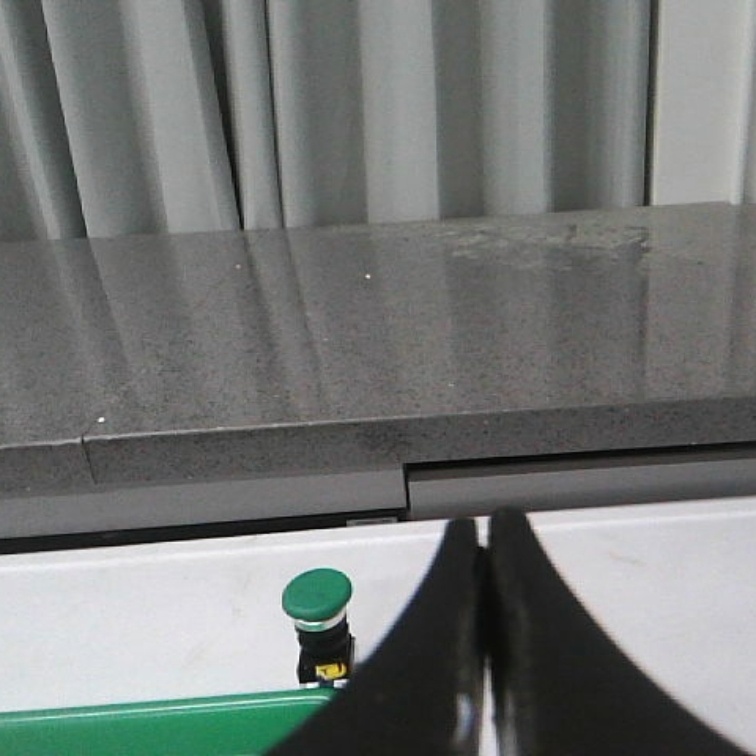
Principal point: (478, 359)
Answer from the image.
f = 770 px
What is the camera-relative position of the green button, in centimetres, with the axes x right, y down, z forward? (-8.8, 12.9, 42.8)
